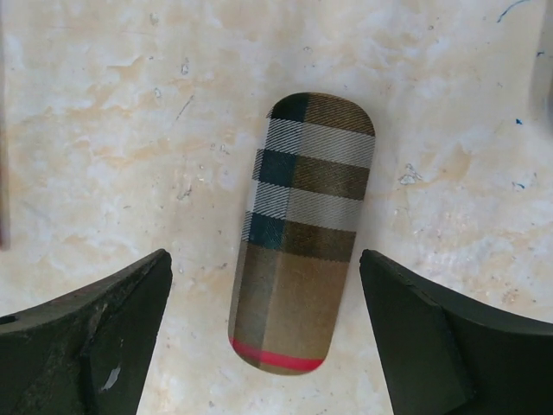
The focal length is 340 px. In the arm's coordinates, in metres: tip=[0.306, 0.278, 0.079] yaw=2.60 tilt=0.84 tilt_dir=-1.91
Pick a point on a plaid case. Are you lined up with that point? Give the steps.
Plaid case: pixel (314, 157)
Going straight down, the gripper lands at: (279, 247)
Error right in the image ≈ 0.017 m
Error up in the image ≈ 0.045 m
Image right, in the arm's axes = (cos(yaw), sin(yaw)) = (cos(2.60), sin(2.60)) = (-0.857, 0.516)
Image up, in the arm's axes = (-sin(yaw), cos(yaw)) = (-0.516, -0.857)
Move = error right × image right + error up × image up = 0.017 × (-0.857, 0.516) + 0.045 × (-0.516, -0.857) = (-0.038, -0.030) m
Target = tip + move = (0.306, 0.278) + (-0.038, -0.030) = (0.268, 0.248) m
Length of the move = √((-0.038)² + (-0.030)²) = 0.048 m
Lined up (within 0.02 m)? 0.048 ≥ 0.02, so no
